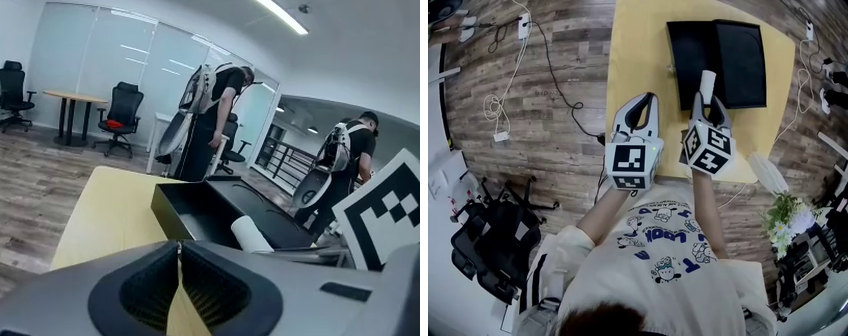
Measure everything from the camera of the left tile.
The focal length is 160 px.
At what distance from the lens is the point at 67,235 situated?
0.491 feet

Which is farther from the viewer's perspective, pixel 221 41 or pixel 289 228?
pixel 221 41

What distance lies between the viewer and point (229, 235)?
0.972 ft

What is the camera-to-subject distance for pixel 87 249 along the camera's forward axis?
0.153 metres

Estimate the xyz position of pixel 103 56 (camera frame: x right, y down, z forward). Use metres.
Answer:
(-1.718, -1.924, 1.930)

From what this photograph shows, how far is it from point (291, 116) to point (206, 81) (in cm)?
432.2

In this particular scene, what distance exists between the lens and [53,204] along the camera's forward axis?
827mm

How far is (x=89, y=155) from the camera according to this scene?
1715 mm

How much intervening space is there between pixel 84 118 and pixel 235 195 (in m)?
2.752

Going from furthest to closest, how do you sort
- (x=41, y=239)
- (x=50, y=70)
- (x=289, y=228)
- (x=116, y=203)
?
(x=50, y=70)
(x=41, y=239)
(x=289, y=228)
(x=116, y=203)

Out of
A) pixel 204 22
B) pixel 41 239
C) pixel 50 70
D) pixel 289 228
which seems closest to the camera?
pixel 289 228

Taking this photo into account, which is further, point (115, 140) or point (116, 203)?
point (115, 140)

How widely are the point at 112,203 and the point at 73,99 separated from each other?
6.837 ft

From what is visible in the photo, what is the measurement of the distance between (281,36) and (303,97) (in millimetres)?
1540

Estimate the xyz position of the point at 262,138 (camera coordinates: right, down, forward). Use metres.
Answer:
(1.388, -0.755, 4.110)

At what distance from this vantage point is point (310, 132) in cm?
410.7

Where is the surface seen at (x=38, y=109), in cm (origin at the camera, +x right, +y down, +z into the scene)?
(-299.8, -107.7, 170.3)

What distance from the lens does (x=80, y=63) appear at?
5.886 ft

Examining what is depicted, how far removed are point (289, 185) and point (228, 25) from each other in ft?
12.164

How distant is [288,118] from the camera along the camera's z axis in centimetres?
459.2

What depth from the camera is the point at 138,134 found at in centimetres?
273.2

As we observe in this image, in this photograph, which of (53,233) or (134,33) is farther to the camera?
(134,33)

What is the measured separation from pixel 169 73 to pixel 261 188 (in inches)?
109.75
